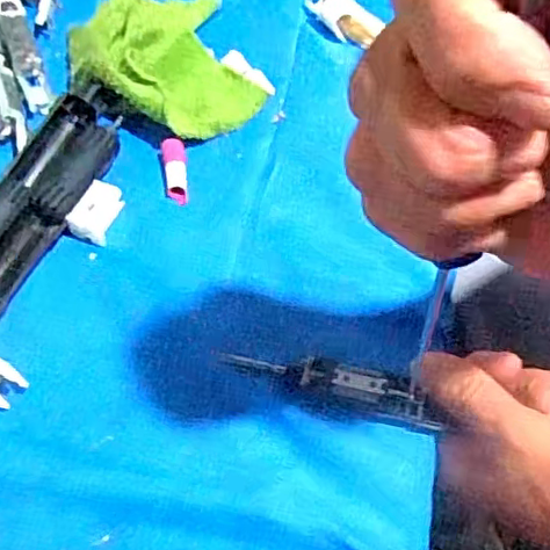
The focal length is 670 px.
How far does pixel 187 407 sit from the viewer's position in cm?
30.6

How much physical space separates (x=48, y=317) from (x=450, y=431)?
0.200m

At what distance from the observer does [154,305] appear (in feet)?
1.099

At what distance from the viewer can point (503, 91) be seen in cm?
13.9

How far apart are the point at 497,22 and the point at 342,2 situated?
1.016 feet

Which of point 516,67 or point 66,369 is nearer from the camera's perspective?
point 516,67

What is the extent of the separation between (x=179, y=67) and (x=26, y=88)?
8.9 cm

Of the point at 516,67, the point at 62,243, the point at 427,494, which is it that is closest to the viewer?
the point at 516,67

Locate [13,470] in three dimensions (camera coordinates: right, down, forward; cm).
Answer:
(-11.5, 8.6, 29.7)

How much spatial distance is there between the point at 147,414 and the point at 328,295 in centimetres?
10.5

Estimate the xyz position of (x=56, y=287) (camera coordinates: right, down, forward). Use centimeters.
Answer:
(-10.9, 0.7, 34.6)

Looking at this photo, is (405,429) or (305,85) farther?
(305,85)

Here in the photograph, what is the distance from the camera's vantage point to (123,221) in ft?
1.191

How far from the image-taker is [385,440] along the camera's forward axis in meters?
0.293

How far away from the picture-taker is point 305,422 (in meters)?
0.298

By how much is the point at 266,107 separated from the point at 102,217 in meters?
0.114

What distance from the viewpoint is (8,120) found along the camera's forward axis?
38.4cm

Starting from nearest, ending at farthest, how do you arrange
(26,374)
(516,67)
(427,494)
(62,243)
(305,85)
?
(516,67)
(427,494)
(26,374)
(62,243)
(305,85)

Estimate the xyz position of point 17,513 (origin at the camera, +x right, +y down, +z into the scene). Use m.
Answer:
(-0.110, 0.103, 0.288)

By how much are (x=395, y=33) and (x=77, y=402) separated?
0.229 m

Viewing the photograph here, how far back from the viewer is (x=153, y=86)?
15.42 inches

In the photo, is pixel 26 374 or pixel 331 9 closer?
pixel 26 374

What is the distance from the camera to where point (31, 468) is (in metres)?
0.297
